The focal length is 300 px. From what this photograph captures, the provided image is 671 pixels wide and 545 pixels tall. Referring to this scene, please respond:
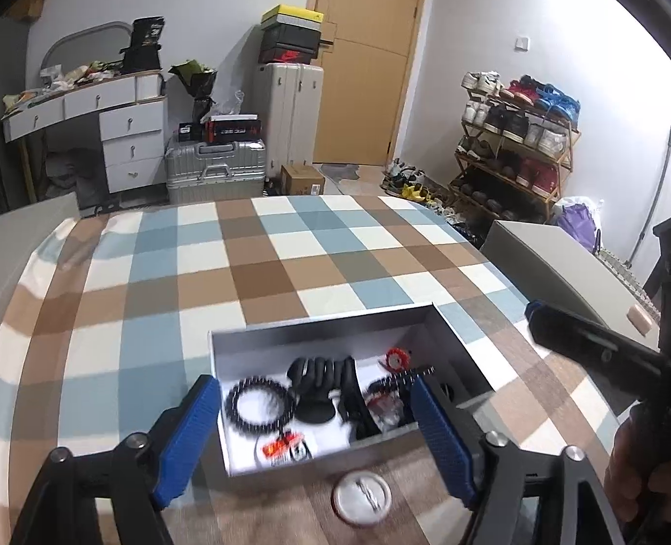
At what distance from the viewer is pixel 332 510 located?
154 millimetres

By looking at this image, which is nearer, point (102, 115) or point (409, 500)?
point (409, 500)

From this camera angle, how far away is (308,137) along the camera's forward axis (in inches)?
61.70

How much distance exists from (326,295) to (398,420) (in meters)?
0.161

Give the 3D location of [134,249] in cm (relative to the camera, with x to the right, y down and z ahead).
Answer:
(-27.1, -3.8, 34.4)

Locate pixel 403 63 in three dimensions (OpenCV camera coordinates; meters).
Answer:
(0.569, -1.690, 1.947)

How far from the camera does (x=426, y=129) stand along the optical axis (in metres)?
2.115

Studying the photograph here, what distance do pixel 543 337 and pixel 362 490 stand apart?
15.3 centimetres

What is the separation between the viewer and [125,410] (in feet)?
0.578

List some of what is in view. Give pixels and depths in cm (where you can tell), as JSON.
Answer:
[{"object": "black coiled band", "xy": [259, 404]}, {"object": "red-and-white badge", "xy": [286, 449], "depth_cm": 17.9}, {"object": "round white badge", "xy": [361, 498], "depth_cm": 16.1}, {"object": "silver box", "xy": [315, 328], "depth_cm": 21.4}, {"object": "red trinket", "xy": [396, 358], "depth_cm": 25.6}]

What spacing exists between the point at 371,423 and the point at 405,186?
5.707 feet

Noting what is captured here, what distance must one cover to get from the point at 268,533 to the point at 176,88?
201.8 centimetres

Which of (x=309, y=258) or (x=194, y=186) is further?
(x=194, y=186)

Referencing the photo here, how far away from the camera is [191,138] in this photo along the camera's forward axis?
1.224 meters

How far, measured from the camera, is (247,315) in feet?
0.940

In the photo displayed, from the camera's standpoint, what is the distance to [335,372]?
20.0cm

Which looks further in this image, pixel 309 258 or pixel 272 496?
pixel 309 258

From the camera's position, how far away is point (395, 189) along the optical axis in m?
1.850
